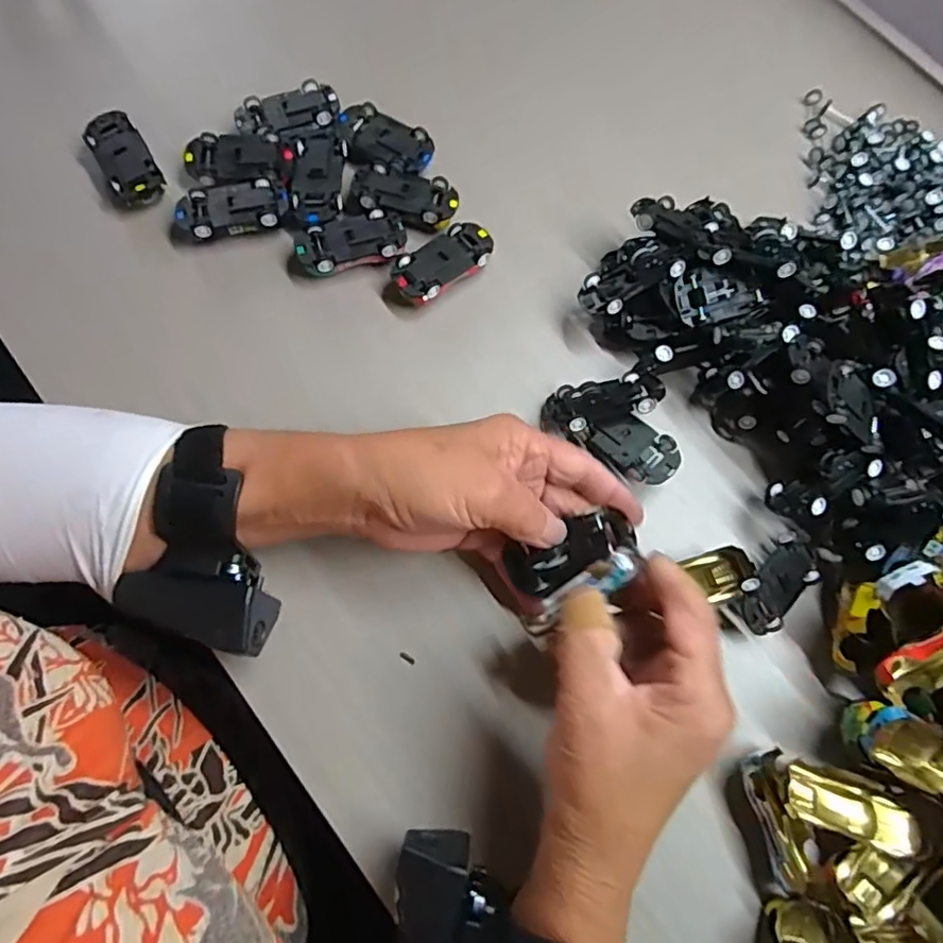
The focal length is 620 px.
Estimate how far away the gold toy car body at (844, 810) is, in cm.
30.5
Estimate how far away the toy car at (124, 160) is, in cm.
37.9
